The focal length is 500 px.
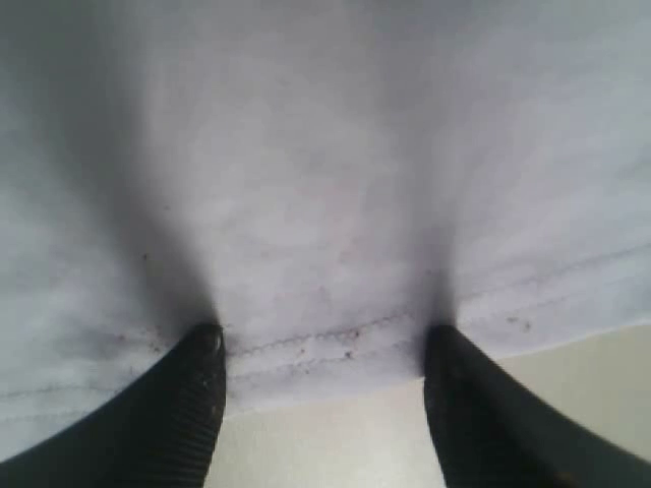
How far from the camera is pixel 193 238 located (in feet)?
0.357

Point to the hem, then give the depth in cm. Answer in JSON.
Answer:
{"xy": [305, 355], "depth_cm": 12.0}

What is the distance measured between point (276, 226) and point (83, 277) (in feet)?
0.146

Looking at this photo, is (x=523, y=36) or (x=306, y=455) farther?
(x=306, y=455)

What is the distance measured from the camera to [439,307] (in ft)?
0.380

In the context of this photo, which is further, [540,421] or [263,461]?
[263,461]

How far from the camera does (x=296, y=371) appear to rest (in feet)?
0.400

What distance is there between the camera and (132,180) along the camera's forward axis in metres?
0.103

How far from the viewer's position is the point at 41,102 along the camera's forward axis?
0.318 feet

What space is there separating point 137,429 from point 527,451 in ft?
0.182

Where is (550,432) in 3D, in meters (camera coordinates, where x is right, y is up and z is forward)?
(0.033, -0.031, 0.075)

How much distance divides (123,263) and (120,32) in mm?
48

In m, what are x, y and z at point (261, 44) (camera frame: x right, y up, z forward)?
(-0.012, 0.033, 0.093)

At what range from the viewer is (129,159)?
0.102 meters

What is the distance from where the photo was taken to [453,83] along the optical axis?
9.6 centimetres

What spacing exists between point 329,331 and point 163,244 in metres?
0.043

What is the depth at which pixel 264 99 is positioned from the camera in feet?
0.318
